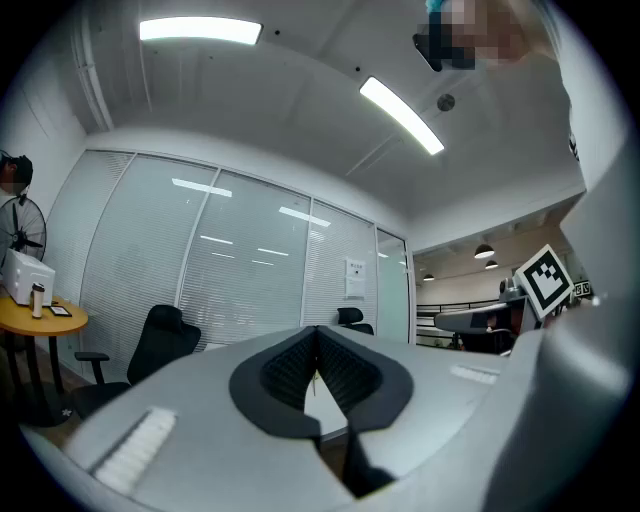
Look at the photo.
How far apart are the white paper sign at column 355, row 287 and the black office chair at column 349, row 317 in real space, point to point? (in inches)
16.5
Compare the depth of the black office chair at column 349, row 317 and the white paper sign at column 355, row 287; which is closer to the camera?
black office chair
